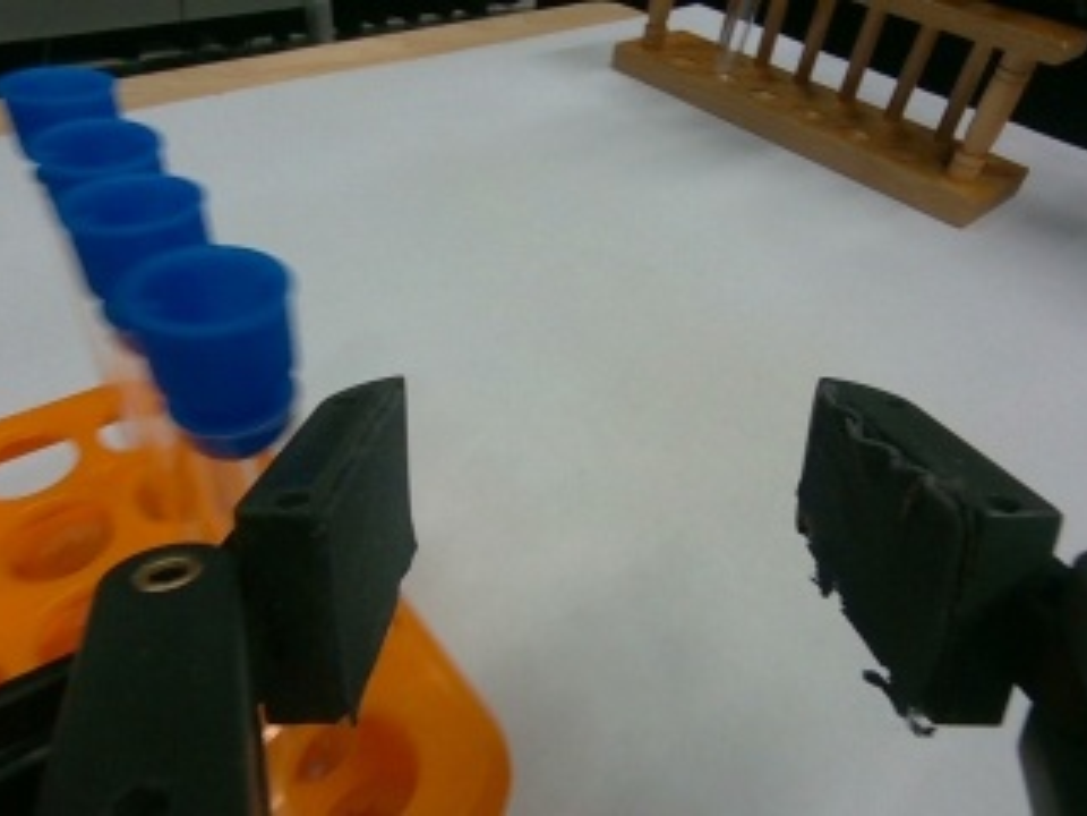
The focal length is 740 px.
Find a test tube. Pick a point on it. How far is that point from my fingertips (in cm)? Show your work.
Where the fingertips would meet: pixel (603, 458), depth ≈ 11.4 cm
Test tube: pixel (198, 304), depth ≈ 7.8 cm
Forward = object depth − fingertip depth = 7.8 − 11.4 = -3.6 cm
Right of the fingertips ≈ -4.6 cm
Down from the fingertips ≈ -1.9 cm
Distance = √(forward² + right² + down²) = √((-3.6)² + (-4.6)² + (-1.9)²) = 6.1 cm
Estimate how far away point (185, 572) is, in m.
0.069
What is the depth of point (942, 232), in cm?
35.3
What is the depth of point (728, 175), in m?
0.376
